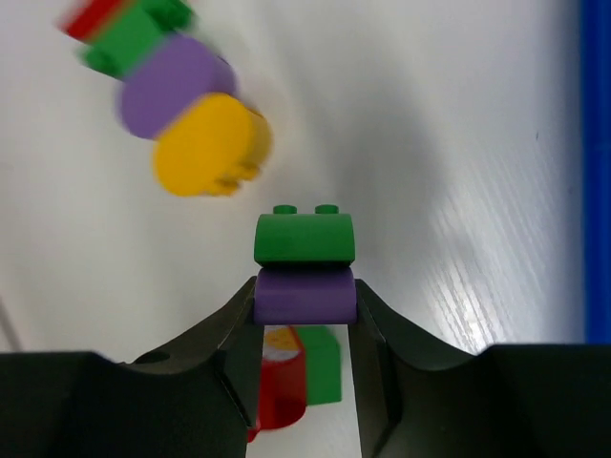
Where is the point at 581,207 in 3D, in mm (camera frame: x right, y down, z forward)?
(134, -13, 185)

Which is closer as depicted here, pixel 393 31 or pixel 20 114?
pixel 393 31

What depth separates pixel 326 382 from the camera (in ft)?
0.624

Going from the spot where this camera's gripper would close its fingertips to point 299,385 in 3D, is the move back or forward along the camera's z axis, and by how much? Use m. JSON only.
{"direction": "forward", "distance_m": 0.033}

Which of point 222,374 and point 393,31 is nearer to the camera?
point 222,374

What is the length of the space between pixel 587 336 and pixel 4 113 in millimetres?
385

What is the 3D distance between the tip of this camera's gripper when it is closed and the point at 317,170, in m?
0.086

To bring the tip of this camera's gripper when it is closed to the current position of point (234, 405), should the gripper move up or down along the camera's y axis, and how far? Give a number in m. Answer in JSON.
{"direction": "down", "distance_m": 0.017}

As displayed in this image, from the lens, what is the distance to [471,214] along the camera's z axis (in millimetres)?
197

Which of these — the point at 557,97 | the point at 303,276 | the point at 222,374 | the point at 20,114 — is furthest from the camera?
the point at 20,114

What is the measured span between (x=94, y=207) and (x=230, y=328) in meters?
0.204

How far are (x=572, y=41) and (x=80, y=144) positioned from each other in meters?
0.289

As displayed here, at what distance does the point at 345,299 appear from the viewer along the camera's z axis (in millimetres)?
114

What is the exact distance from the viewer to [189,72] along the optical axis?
192mm

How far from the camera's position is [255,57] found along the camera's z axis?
21.5 cm

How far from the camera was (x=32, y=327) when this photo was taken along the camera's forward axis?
0.885ft

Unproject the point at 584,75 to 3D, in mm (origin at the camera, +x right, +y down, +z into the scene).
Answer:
(128, -75, 175)

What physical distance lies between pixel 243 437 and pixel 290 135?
0.161 meters

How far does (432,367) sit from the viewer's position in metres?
0.062

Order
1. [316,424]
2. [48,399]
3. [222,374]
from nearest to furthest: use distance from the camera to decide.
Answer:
1. [48,399]
2. [222,374]
3. [316,424]

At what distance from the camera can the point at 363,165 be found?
207 millimetres

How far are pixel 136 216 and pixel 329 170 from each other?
129 mm

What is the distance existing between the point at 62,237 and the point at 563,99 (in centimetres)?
31.3

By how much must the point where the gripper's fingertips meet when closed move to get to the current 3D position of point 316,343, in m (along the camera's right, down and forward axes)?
(0.005, 0.034, 0.043)

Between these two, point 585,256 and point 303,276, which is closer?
point 303,276

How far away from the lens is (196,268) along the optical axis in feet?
0.775

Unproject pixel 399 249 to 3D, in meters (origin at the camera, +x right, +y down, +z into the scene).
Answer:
(0.048, 0.009, 0.207)
